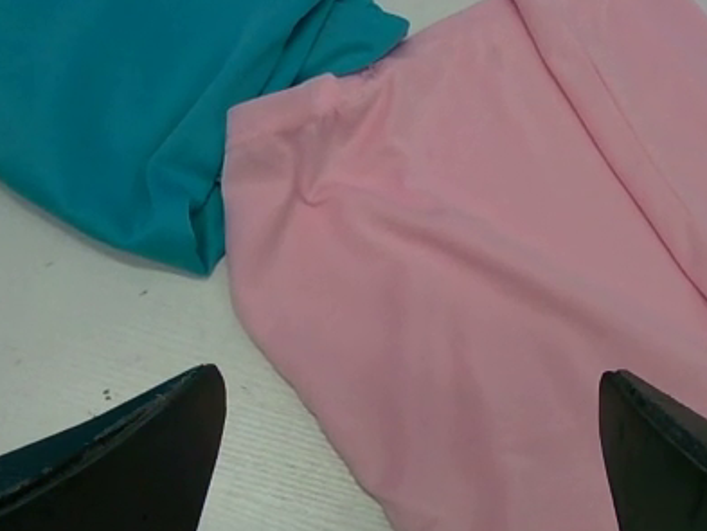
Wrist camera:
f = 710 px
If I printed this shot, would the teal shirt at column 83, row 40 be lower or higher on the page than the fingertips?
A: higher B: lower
A

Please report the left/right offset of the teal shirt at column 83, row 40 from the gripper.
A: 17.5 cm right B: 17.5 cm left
B

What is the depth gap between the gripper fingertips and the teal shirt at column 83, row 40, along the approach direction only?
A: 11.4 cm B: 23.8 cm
B

